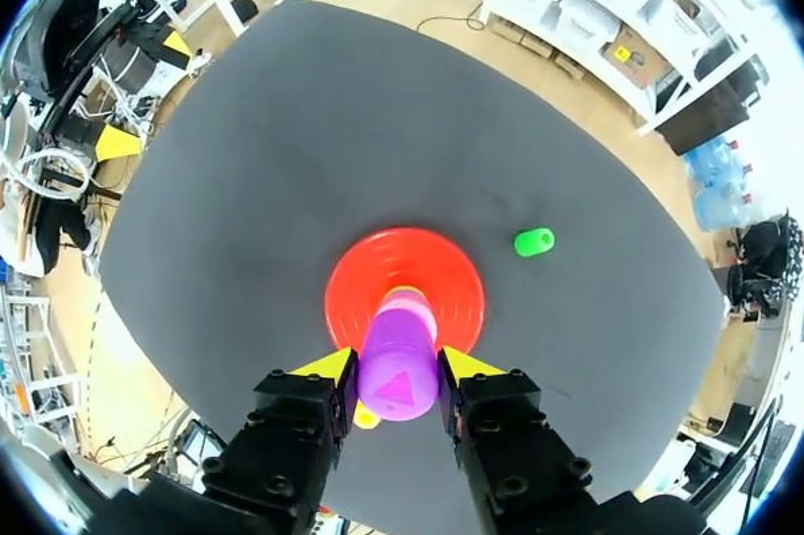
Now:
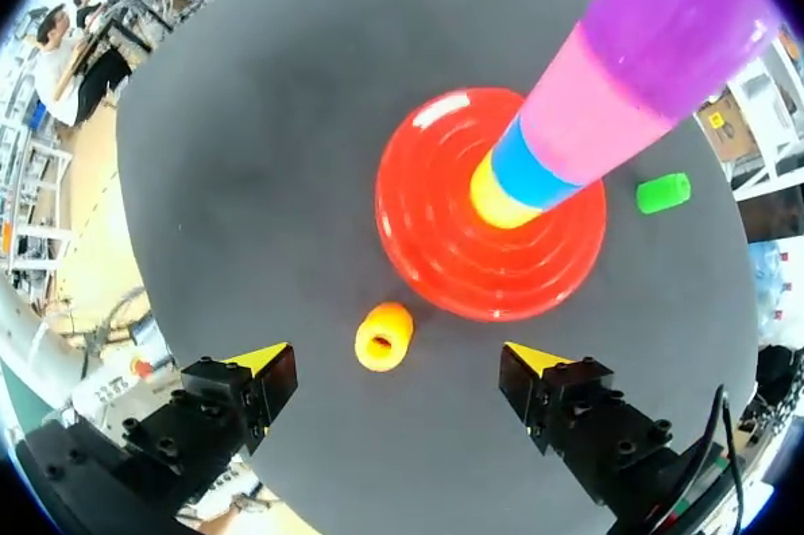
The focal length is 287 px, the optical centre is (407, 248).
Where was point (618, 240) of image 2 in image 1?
[505, 292]
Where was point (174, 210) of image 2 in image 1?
[206, 372]
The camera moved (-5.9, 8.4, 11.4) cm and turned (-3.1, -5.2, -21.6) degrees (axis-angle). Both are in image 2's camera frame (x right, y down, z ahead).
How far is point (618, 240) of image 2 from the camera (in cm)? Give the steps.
Match in image 1: (505, 292)
Lens distortion: too large to triangulate
Estimated depth: about 19.1 cm
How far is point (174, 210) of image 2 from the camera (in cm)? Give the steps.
Match in image 1: (206, 372)
Lens distortion: too large to triangulate
Estimated depth: about 21.0 cm
